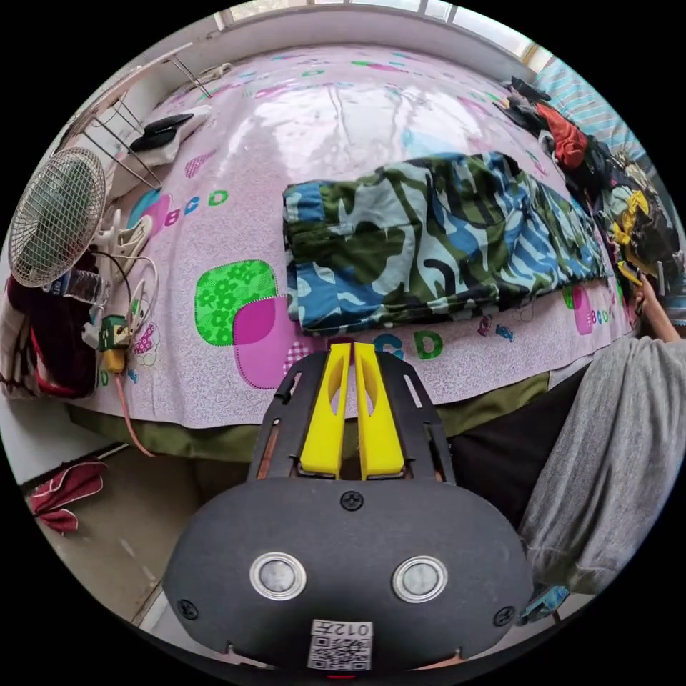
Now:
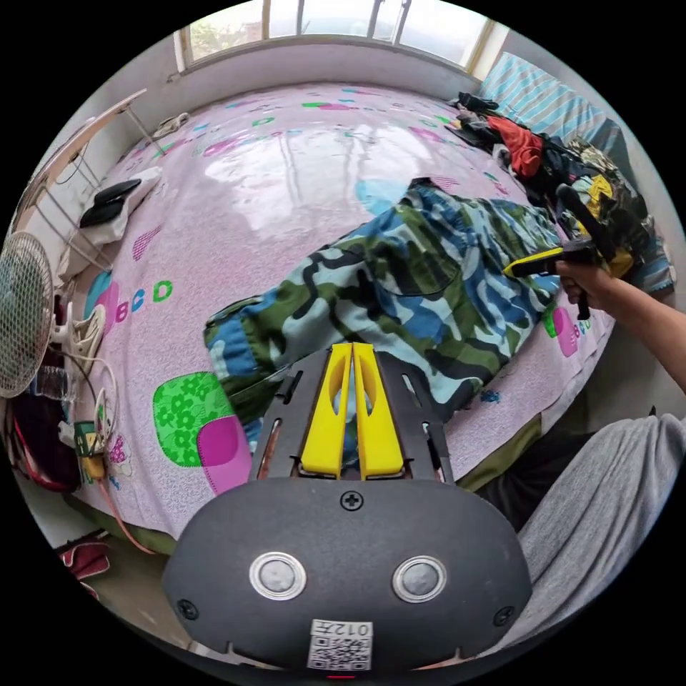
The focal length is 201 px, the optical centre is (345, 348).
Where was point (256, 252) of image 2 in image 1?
[310, 172]
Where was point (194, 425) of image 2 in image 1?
[233, 305]
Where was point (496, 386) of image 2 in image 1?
[511, 325]
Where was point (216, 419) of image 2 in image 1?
[257, 300]
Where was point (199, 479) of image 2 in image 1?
[227, 358]
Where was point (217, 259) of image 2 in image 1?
[274, 175]
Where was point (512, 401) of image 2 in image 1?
[524, 347]
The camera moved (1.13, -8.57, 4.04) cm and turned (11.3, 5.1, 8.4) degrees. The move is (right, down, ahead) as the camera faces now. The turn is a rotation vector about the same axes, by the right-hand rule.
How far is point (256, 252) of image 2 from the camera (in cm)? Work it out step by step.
Match in image 1: (310, 172)
Lens distortion: too large to triangulate
Depth: about 27.3 cm
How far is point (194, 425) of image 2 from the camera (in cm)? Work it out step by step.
Match in image 1: (233, 305)
Lens distortion: too large to triangulate
Depth: about 21.2 cm
